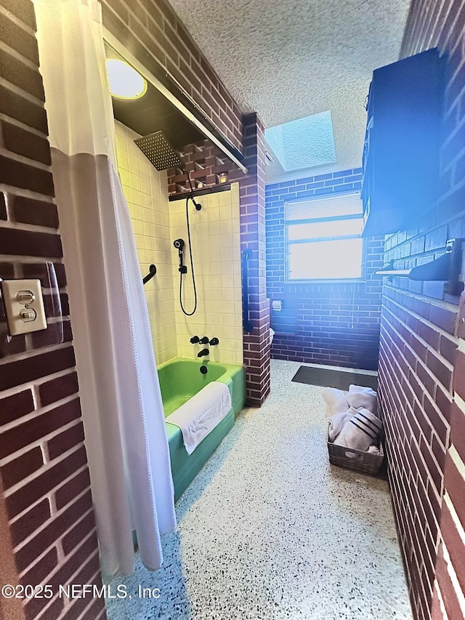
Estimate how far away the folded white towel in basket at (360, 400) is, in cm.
189.9
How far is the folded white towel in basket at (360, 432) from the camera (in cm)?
156.6
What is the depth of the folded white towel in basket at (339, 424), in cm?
170.4
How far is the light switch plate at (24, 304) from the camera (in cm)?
55.6
